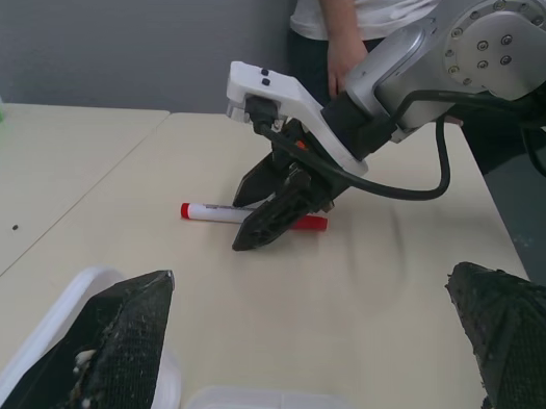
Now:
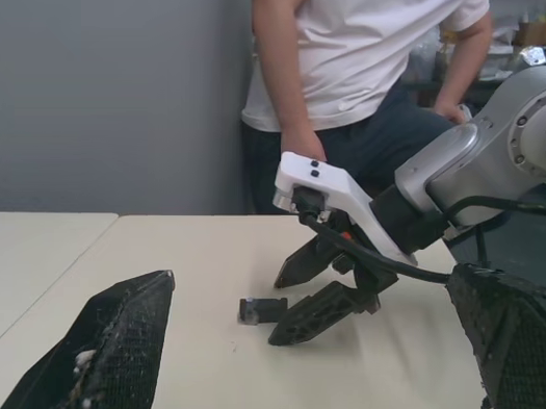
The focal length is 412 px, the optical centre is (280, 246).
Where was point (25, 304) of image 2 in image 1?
[97, 175]
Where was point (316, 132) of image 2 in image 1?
[364, 42]
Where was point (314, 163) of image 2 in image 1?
moved
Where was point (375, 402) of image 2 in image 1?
[377, 258]
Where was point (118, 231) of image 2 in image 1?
[171, 124]
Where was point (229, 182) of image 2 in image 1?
hidden
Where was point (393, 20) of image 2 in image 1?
out of view
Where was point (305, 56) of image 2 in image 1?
out of view
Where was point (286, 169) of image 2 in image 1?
moved
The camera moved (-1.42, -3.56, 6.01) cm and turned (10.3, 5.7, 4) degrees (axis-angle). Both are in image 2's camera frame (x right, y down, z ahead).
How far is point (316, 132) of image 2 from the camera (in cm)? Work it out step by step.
Same point in image 1: (364, 42)
Lens distortion: small
Without the rotation = (364, 42) rotated by (-10.3, -5.7, -4) degrees = (307, 126)
Shift in x = 307 - 316 = -9 px, too small to triangulate
Depth ≈ 86.2 cm
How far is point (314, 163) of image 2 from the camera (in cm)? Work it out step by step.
Same point in image 1: it moved, so can't triangulate
Depth ≈ 26.1 cm
